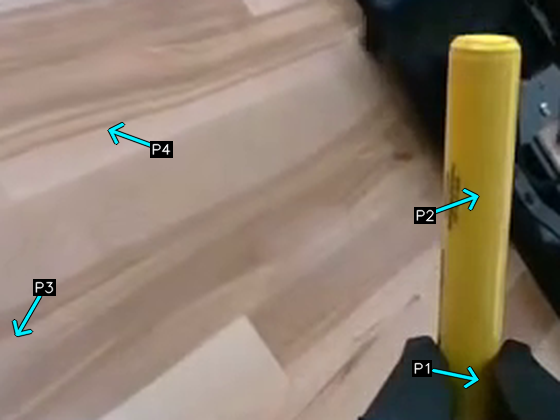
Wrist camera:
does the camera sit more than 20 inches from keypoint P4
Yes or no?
no
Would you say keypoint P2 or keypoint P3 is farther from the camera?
keypoint P3
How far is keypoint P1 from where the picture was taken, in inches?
3.7
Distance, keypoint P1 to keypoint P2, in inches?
1.1
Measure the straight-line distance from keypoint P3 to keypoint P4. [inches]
4.0
